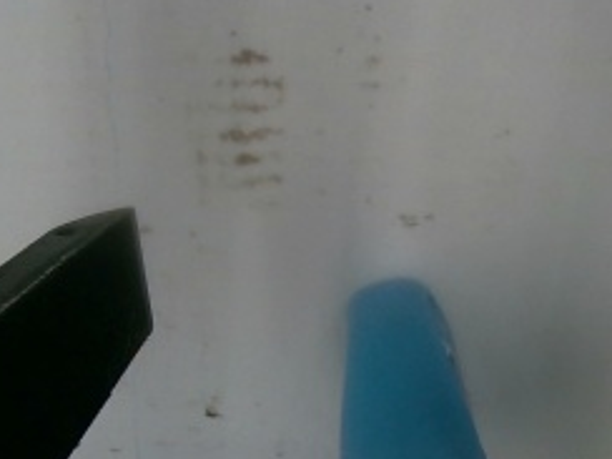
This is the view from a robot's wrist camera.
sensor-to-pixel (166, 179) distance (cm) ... 26
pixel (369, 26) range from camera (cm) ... 23
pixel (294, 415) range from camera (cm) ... 29
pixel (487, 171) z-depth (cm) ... 25
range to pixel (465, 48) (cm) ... 23
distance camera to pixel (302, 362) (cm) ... 28
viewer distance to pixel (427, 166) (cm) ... 25
